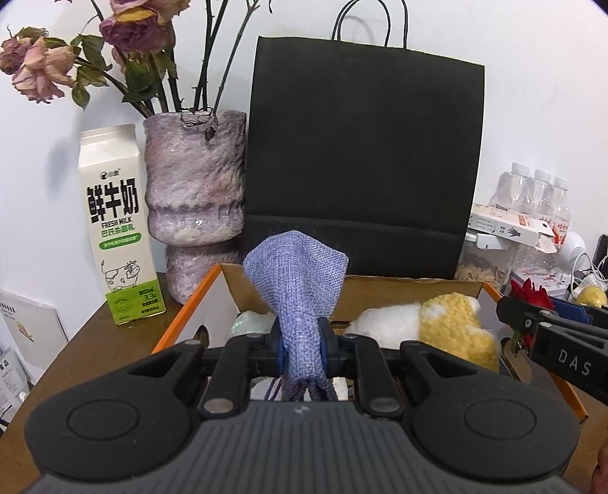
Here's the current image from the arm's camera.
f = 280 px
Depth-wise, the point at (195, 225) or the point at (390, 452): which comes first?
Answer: The point at (390, 452).
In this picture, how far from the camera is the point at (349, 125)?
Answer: 26.6 centimeters.
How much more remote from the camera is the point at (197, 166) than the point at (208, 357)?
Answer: 18.0 centimeters.
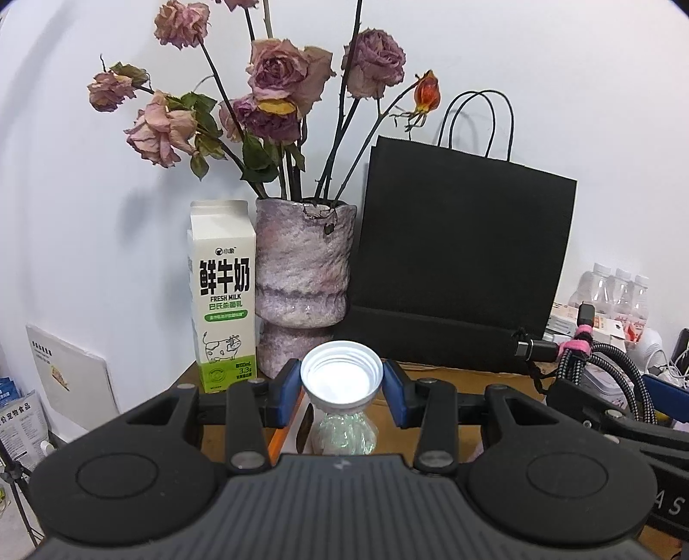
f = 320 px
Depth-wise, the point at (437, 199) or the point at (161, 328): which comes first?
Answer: The point at (437, 199).
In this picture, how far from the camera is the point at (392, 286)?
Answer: 37.4 centimeters.
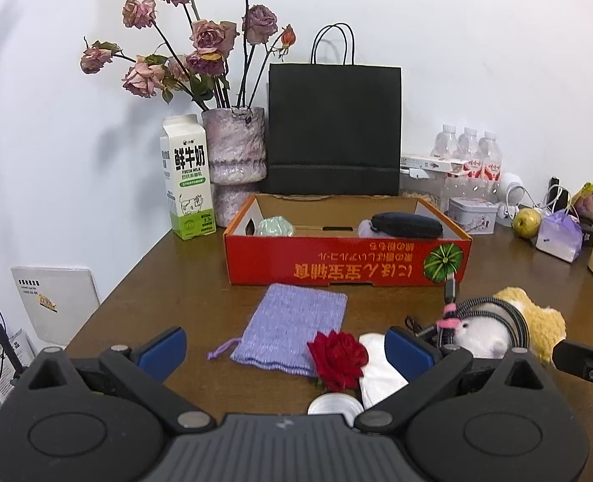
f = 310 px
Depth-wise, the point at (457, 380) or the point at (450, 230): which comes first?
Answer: The point at (457, 380).
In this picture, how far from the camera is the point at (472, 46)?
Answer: 57.0 centimeters.
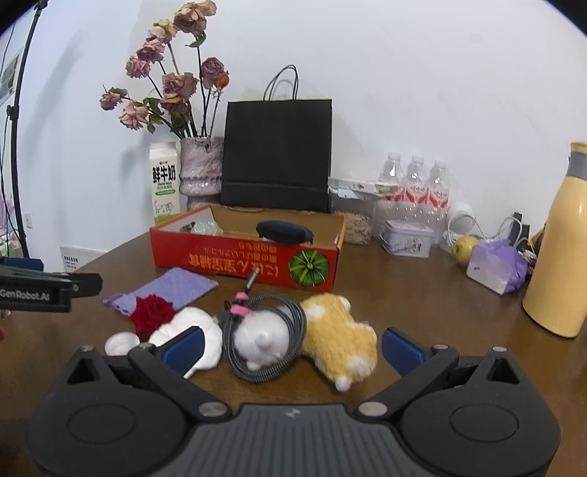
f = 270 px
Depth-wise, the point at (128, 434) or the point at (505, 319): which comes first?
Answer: The point at (128, 434).
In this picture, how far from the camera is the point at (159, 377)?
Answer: 6.5 centimeters.
